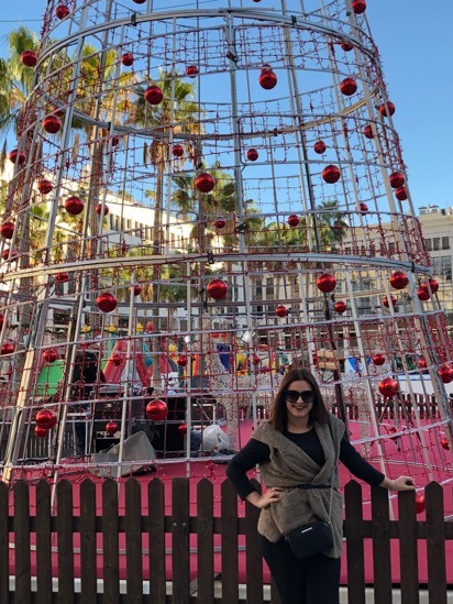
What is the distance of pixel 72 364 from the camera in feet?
25.9

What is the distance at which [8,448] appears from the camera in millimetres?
7389

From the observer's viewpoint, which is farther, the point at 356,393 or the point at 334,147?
the point at 356,393

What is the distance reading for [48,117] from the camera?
752cm

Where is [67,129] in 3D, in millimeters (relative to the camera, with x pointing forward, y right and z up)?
(7553, -1483, 1614)

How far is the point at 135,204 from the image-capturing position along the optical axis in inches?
322

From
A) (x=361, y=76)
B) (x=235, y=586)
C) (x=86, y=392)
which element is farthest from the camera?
(x=86, y=392)

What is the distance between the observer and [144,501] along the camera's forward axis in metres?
8.11

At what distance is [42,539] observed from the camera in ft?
16.5

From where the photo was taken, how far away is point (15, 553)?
5.02 m

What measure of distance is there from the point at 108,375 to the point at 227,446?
2.24 metres

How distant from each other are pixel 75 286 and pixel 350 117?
4.02m

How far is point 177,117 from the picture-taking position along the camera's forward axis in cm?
2274

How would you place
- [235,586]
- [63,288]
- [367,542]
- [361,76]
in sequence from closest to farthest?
[235,586], [367,542], [361,76], [63,288]

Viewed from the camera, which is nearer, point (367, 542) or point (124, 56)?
point (367, 542)

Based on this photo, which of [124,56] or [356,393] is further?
[356,393]

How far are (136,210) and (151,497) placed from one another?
26954 mm

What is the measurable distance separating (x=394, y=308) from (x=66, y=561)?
19.8ft

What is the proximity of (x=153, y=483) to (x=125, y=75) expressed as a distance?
522 centimetres

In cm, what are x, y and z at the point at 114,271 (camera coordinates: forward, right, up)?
(922, -128, 35)

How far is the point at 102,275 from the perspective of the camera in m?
10.0

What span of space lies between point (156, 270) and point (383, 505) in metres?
6.65

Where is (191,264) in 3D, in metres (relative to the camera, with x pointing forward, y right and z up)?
(8.20, -0.35, 0.38)
